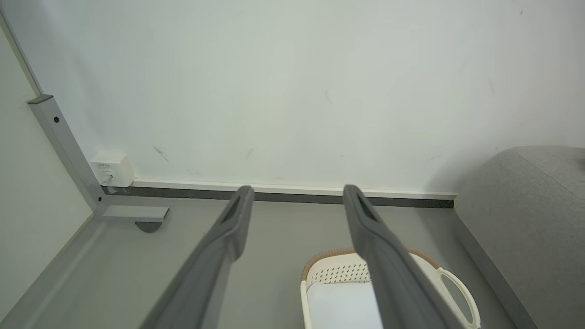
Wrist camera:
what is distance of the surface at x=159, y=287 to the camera Approximately 0.522 m.
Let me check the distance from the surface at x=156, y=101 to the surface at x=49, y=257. My estimate is 0.430 m.
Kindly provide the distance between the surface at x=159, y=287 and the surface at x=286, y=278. The distance is about 0.307 m.
